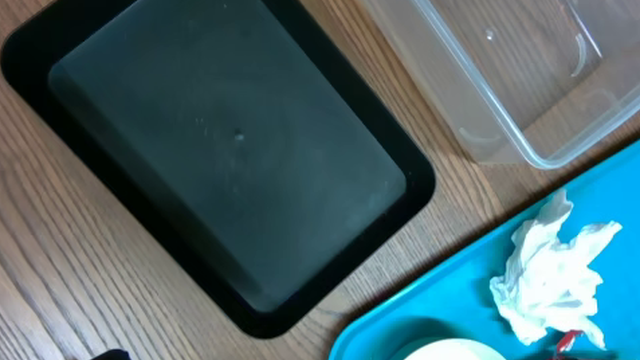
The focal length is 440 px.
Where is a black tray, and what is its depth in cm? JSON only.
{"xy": [332, 176], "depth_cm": 35.7}
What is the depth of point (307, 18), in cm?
34.8
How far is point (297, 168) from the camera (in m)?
0.352
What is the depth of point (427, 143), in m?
0.371
